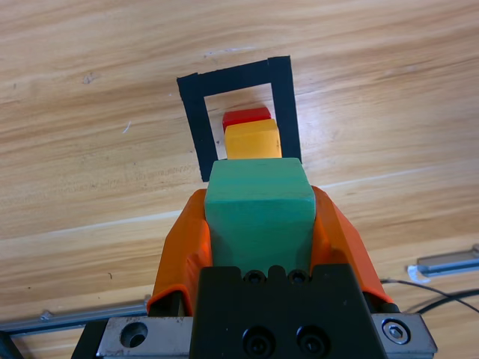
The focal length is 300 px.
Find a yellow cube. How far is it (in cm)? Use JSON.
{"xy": [250, 140], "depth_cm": 20.8}
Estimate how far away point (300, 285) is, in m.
0.075
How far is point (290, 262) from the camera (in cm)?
12.0
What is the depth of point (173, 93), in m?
0.269
